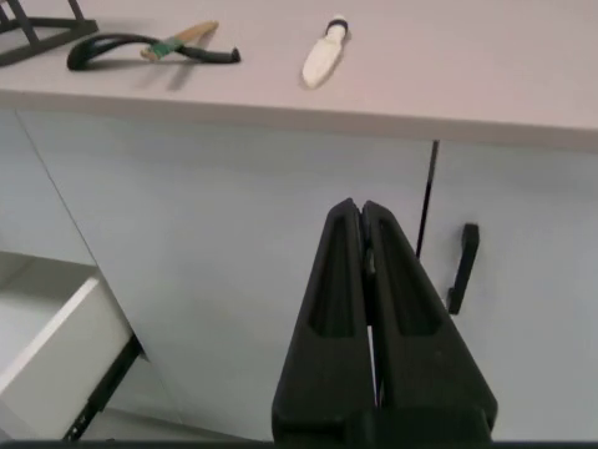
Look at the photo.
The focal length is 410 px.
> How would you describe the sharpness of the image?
Somewhat soft and slightly grainy
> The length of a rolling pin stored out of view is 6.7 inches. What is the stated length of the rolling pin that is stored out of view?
The stated length of the rolling pin is 6.7 inches.
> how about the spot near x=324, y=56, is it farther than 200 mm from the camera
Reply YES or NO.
YES.
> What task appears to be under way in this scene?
A gripper appears to be positioned near a counter with utensil-like objects and an open drawer, possibly to handle one of them.
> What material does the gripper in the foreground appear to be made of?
Black plastic
